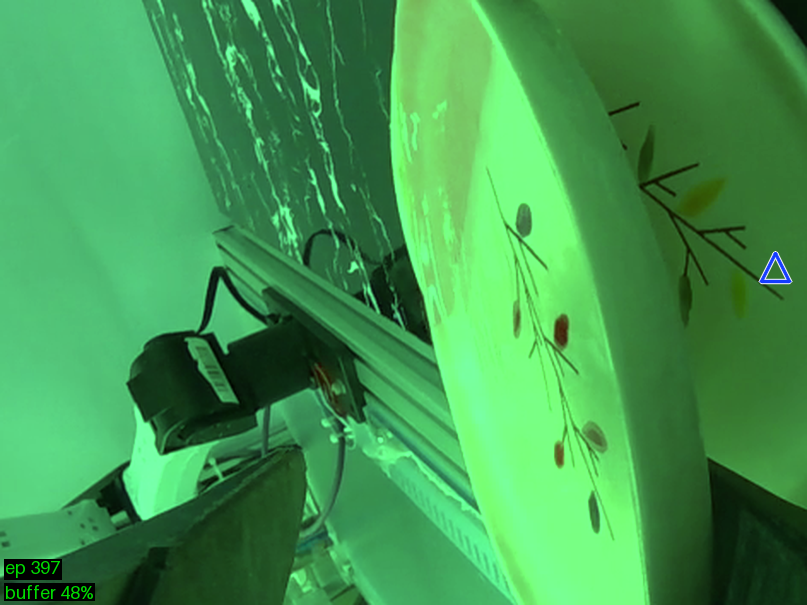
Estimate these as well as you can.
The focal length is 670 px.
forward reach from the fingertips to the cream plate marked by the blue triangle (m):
0.035
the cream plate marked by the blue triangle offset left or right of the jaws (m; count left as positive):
-0.066
